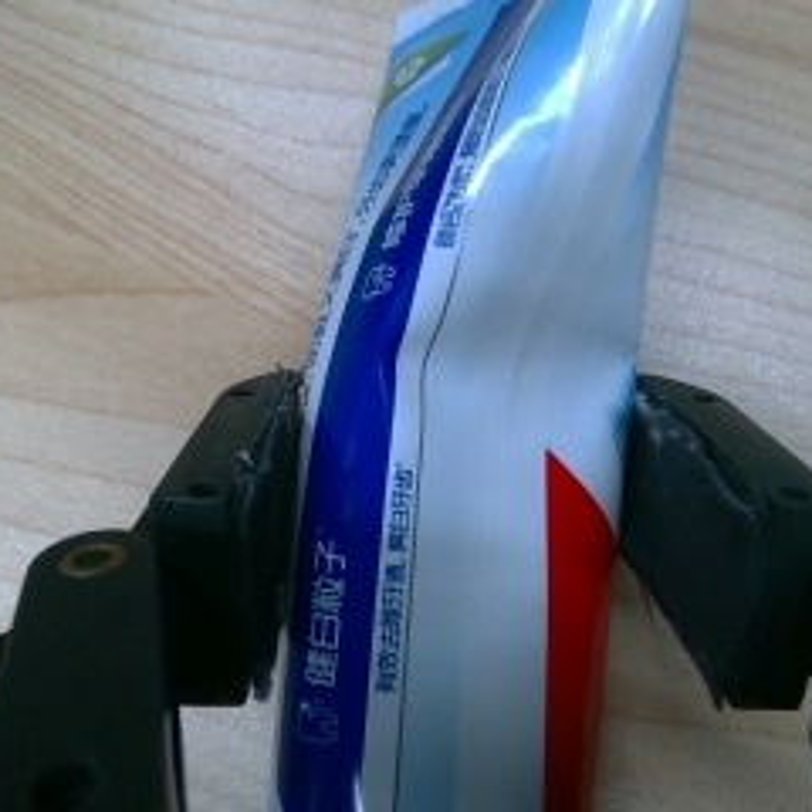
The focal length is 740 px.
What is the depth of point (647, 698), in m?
0.110
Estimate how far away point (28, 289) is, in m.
0.124
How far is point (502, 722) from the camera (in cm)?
8.1
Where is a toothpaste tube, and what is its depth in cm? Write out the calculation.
Position in the image: (478, 329)
Opposite edges: (304, 384), (624, 422)
Size in the image = √((624 − 304)² + (422 − 384)²) = 322 px
Actual size ≈ 3.6 cm
Depth = focal length × actual size / size in the image = 740 × 3.6 / 322 = 8.3 cm
